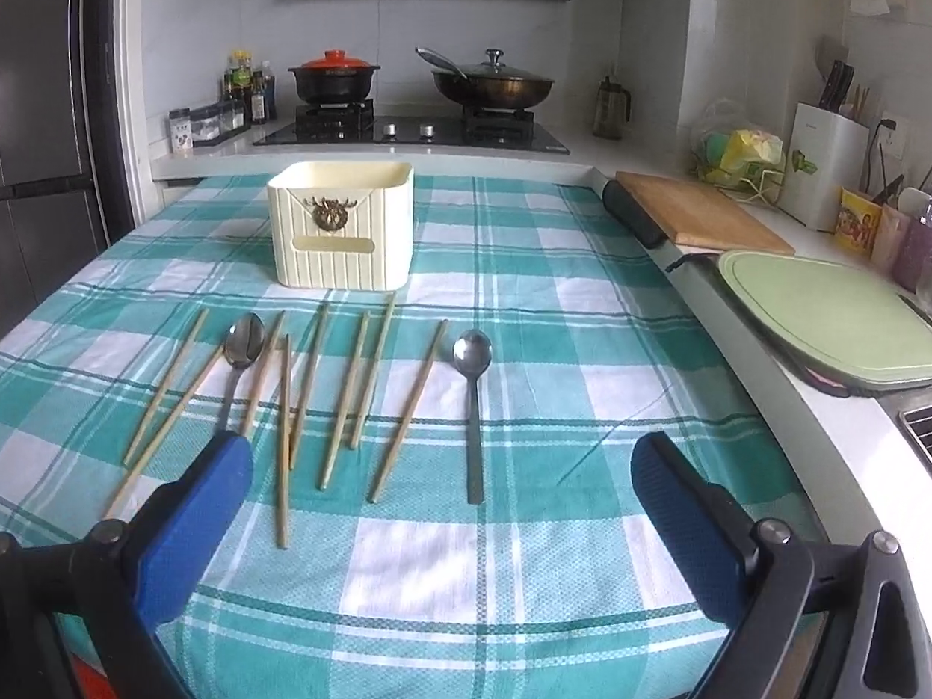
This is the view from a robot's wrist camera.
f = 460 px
Prompt: In the real world, how wide is the cream utensil holder?
Response: ~163 millimetres

Prompt: What is the distance between the camera and the metal spoon at 470,351?
Response: ~414 millimetres

